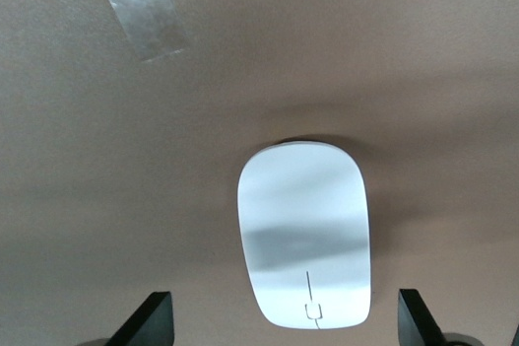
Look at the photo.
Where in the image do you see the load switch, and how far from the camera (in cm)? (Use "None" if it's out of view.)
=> None
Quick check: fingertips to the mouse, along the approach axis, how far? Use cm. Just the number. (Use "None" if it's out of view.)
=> 1.3
